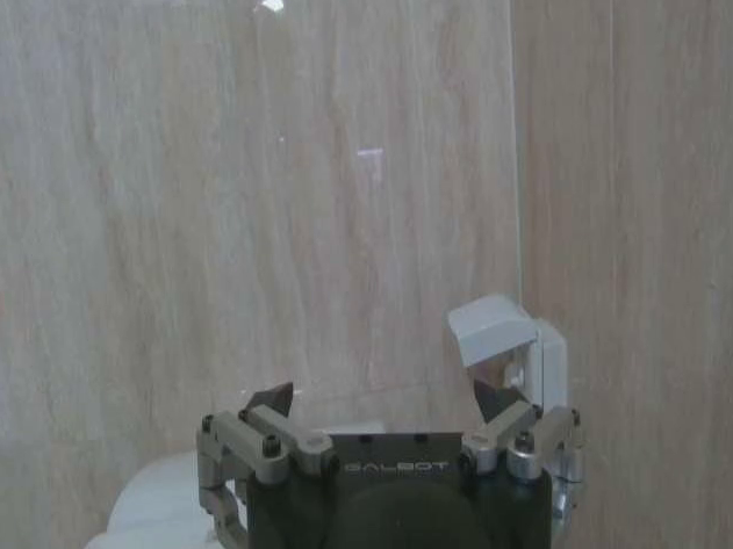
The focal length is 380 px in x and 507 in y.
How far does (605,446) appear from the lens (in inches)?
18.53

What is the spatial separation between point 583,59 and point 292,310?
522 millimetres

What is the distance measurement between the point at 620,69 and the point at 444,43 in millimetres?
305

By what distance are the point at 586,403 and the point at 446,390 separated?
10.00 inches

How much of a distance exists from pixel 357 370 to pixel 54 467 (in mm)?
595

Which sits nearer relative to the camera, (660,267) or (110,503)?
(660,267)

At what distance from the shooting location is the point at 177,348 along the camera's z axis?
2.262ft

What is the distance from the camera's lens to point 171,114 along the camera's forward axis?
2.078 feet

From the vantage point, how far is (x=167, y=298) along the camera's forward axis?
26.61 inches

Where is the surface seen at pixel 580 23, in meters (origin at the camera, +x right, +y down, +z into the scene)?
(0.259, -0.228, 0.453)

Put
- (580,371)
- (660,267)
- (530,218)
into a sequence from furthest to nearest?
(530,218), (580,371), (660,267)

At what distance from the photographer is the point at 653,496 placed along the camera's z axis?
1.298 feet

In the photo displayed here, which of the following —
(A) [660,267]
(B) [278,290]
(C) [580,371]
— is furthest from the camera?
(B) [278,290]

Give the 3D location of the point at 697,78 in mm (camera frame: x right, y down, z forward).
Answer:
(273, -121, 307)

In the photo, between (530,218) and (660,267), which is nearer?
(660,267)

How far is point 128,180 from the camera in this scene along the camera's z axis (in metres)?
0.646

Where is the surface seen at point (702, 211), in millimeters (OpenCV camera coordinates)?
(282, -39, 312)

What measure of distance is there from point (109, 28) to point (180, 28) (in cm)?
11.6

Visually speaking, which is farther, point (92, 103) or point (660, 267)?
point (92, 103)

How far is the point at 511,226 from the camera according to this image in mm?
673

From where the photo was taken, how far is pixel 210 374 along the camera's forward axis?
69.8cm

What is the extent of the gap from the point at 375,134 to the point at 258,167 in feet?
0.675

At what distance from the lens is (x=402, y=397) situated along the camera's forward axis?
71.2 centimetres
